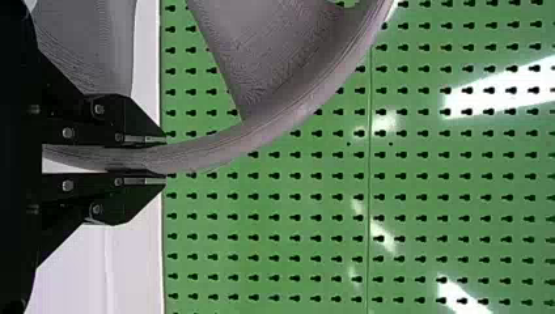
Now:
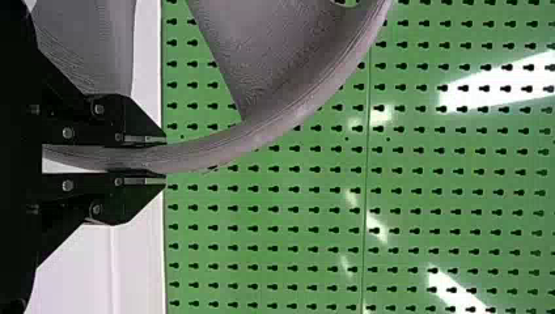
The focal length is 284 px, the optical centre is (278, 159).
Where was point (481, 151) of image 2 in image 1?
[487, 154]
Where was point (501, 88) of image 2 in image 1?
[507, 89]
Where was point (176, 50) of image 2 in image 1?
[174, 57]
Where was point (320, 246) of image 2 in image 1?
[323, 255]
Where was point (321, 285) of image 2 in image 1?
[325, 296]
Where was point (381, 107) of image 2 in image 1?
[383, 111]
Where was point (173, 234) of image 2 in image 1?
[172, 244]
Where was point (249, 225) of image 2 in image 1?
[249, 234]
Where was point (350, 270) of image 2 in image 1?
[354, 280]
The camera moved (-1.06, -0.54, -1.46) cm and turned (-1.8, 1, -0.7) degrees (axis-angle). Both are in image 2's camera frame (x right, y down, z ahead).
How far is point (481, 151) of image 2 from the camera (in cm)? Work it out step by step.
In image 1: (487, 154)
Lens distortion: small
Without the rotation = (487, 154) rotated by (1.8, -1, 0.7) degrees = (480, 148)
Disparity in y = 148 - 151 = -3 px, too small to triangulate
Depth ≈ 67.4 cm
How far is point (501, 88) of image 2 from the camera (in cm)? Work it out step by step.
In image 1: (507, 89)
Lens distortion: small
Without the rotation = (507, 89) rotated by (1.8, -1, 0.7) degrees = (502, 83)
Disparity in y = 83 - 88 = -5 px, too small to triangulate
Depth ≈ 66.0 cm
